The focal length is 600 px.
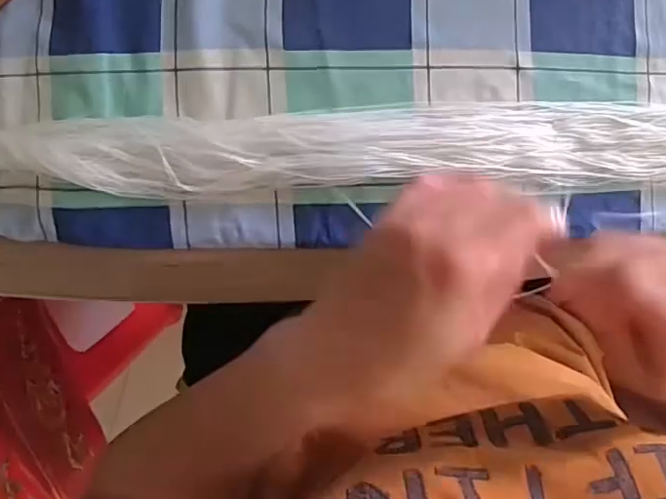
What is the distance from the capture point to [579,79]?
0.338 m

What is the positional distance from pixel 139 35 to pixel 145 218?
0.104 m

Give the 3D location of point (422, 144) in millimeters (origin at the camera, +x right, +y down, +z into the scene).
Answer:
(50, -59, 331)

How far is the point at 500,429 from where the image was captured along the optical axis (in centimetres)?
30.0

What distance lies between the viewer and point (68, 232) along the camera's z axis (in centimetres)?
33.7

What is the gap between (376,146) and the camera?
0.330 meters

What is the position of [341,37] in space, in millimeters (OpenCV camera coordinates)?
(3, -119, 326)

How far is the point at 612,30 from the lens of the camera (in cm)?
33.1

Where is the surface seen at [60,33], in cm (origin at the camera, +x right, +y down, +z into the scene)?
(-16.6, -11.6, 31.1)

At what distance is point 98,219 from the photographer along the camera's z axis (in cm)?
33.5

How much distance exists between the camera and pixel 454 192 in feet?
0.831

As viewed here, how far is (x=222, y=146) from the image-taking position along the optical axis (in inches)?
12.58

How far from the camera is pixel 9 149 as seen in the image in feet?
1.015
